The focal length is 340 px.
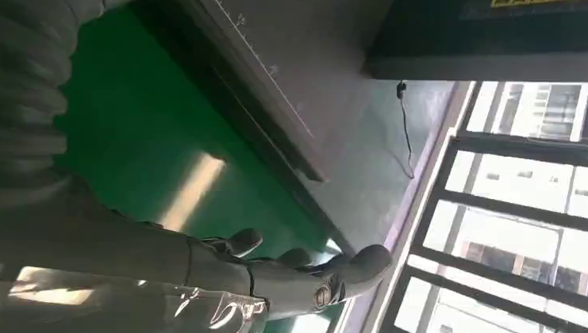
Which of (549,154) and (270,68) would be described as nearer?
(270,68)

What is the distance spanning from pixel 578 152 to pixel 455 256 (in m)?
1.291

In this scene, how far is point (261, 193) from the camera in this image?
0.444m

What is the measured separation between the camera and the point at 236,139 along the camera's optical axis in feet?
1.299

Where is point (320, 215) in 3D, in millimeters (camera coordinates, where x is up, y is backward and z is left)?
(-69, -482, -38)

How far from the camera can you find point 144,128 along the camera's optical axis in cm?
31.0

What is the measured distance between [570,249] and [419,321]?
1.280 meters

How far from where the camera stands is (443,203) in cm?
308.7

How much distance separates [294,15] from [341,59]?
0.297 feet

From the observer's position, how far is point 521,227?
2.756 m

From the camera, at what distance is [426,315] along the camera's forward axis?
2.737m

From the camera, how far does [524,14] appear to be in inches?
13.37

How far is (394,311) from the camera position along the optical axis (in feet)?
9.075

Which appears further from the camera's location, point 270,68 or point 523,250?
point 523,250

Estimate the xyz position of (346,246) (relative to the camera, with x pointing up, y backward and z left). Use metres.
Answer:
(-0.134, -0.567, -0.087)

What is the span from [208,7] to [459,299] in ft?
10.051

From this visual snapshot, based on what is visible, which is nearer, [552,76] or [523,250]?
[552,76]

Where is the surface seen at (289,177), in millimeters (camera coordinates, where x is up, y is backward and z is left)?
(-14, -428, 6)

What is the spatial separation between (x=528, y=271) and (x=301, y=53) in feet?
10.073

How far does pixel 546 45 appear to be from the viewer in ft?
1.024

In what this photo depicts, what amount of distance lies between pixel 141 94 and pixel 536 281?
3.151 meters
